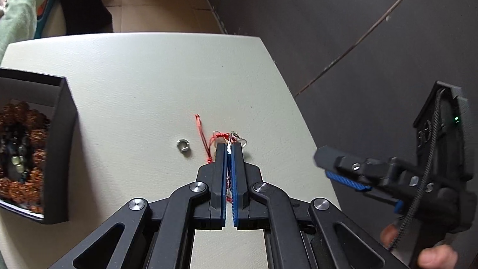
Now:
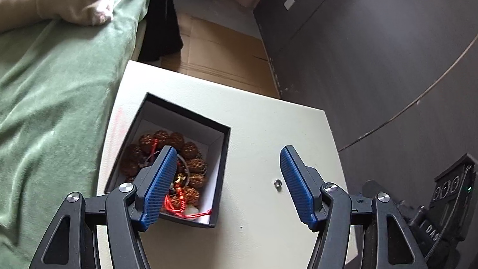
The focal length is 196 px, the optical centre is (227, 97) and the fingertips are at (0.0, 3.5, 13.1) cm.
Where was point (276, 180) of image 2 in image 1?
[180, 141]
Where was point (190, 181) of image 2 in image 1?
[33, 161]
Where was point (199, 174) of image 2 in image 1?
[42, 149]
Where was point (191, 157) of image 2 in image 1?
[32, 129]
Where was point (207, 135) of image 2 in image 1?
[51, 95]
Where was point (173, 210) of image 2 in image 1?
[20, 199]
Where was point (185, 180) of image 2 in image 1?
[24, 161]
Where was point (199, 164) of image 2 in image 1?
[39, 135]
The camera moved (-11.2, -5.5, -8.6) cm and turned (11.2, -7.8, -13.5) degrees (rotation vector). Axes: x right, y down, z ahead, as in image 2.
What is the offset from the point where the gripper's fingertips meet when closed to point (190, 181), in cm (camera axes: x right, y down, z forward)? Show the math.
Same point in image 1: (33, 161)
Lens distortion: too large to triangulate
Depth by eye ≈ 18.9 cm
Right of the camera ≈ -3.8 cm
Down from the camera ≈ 8.8 cm
From the fingertips = (right, down, depth) − fingertips = (-3.8, 8.8, 18.9) − (0.0, 3.5, 13.1) = (-3.8, 5.3, 5.8) cm
Between the fingers? no
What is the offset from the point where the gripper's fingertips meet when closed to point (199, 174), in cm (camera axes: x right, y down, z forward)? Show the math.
Same point in image 1: (42, 149)
Lens distortion: too large to triangulate
Depth by eye ≈ 19.8 cm
Right of the camera ≈ -3.0 cm
Down from the camera ≈ 8.3 cm
From the fingertips = (right, down, depth) − fingertips = (-3.0, 8.3, 19.8) − (0.0, 3.5, 13.1) = (-3.0, 4.8, 6.7) cm
Between the fingers? no
